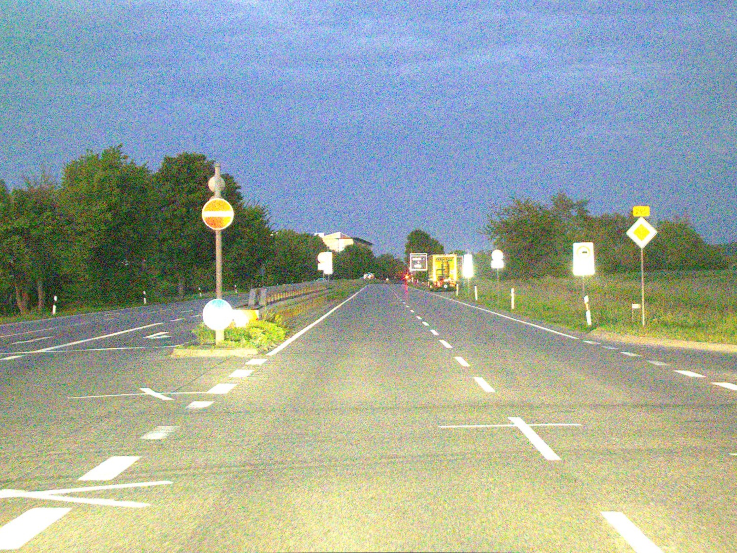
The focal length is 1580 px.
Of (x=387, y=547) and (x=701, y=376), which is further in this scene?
(x=701, y=376)

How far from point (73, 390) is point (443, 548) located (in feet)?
43.1

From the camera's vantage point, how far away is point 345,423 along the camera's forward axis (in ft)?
53.8

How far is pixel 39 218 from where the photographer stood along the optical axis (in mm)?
78800

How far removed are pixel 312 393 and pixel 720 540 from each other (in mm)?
11431

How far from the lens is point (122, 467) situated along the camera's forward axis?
1255cm

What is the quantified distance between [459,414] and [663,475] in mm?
5417

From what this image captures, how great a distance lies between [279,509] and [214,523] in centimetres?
68

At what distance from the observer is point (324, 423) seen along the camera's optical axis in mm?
16363

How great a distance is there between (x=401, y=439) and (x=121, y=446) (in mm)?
2630

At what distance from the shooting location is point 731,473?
12736mm

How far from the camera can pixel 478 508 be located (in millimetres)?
10551

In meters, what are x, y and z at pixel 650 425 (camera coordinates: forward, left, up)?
(16.53, -2.96, -1.55)

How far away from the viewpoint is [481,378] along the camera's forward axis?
78.2 feet

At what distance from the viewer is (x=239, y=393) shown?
2023 centimetres

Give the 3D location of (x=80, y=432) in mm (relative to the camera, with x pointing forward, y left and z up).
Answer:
(15328, 2795, -1499)

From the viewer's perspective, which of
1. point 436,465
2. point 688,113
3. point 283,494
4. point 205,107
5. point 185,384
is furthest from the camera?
point 688,113

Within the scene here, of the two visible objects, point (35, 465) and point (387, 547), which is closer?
point (387, 547)

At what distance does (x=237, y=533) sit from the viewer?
9.47 m

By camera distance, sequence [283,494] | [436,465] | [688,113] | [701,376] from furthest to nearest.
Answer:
1. [688,113]
2. [701,376]
3. [436,465]
4. [283,494]

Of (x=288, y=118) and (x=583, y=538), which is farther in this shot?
(x=288, y=118)

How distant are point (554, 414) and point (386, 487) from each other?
6.40 m

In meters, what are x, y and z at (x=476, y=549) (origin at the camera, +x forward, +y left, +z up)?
(8.80, -0.60, -1.51)
